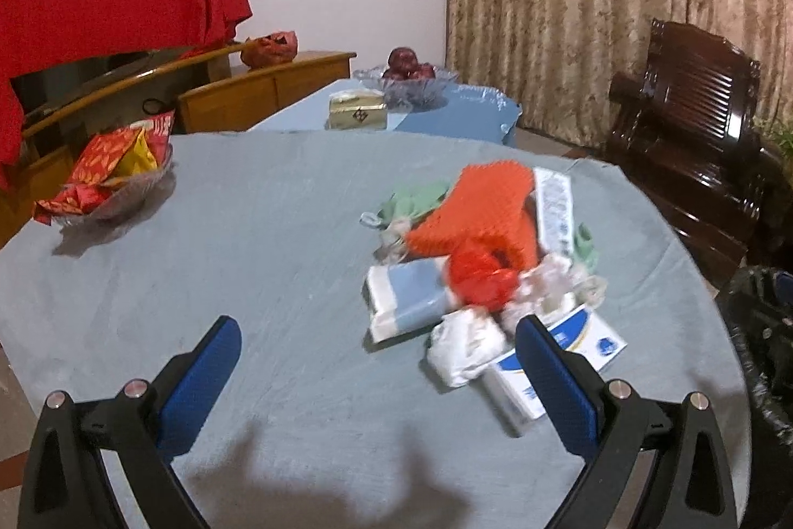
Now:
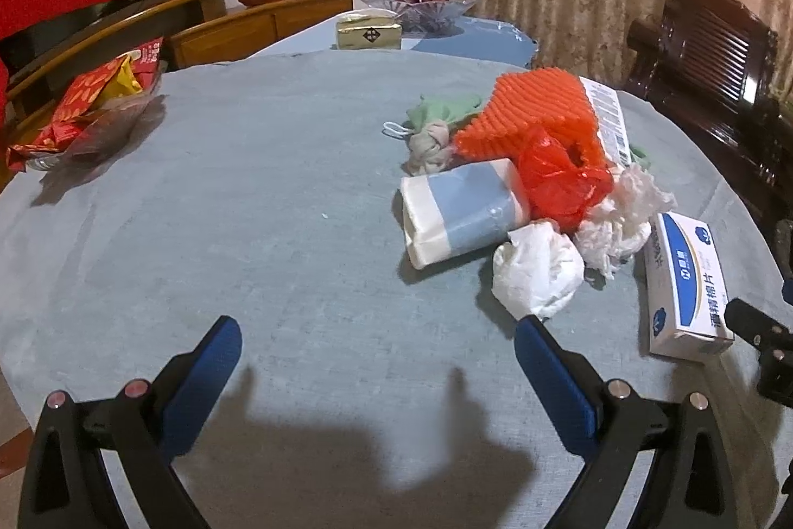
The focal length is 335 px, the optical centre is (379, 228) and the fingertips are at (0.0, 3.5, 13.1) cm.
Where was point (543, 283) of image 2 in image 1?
[461, 356]
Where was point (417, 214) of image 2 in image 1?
[377, 298]
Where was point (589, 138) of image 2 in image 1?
[507, 245]
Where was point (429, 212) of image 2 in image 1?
[386, 298]
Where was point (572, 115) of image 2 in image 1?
[491, 229]
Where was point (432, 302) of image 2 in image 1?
[387, 368]
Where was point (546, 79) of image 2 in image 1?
[500, 174]
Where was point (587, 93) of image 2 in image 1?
[535, 187]
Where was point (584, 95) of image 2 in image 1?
[525, 193]
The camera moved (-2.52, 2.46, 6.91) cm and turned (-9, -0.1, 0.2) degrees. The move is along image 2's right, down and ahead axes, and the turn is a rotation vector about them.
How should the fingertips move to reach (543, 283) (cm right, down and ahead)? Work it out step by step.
Same point in image 1: (461, 356)
Lens distortion: too large to triangulate
Estimated depth ≈ 14.8 cm
Right of the camera ≈ 8.0 cm
Down from the camera ≈ 2.7 cm
From the fingertips = (right, down, depth) - fingertips = (8.0, 2.7, 14.8) - (0.0, 3.5, 13.1) = (8.0, -0.8, 1.7) cm
Would the fingertips close on that exact spot? no
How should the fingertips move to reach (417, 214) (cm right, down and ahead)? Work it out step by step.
Same point in image 1: (377, 298)
Lens distortion: small
With the camera's turn undone = (377, 298) rotated by (9, 0.1, -0.2) degrees = (378, 244)
Parallax in x = 378 - 417 = -39 px
Pixels from centre = 378 - 379 = -1 px
Depth = (focal length × move right - pixels from centre × move ahead) / parallax = (335 × (-2.52) - (-1) × 6.91) / (-39) = (-844.2 - (-6.91)) / (-39) = -837.29 / (-39) = 21.5 cm
Right of the camera = (x - centre x) × depth / focal length = (417 - 379) × 21.5 / 335 = 2.4 cm
Down from the camera = (y - centre y) × depth / focal length = (214 - 228) × 21.5 / 335 = -0.9 cm
From the fingertips = (right, down, depth) - fingertips = (2.4, -0.9, 21.5) - (0.0, 3.5, 13.1) = (2.4, -4.4, 8.4) cm
Would the fingertips close on that exact spot? no
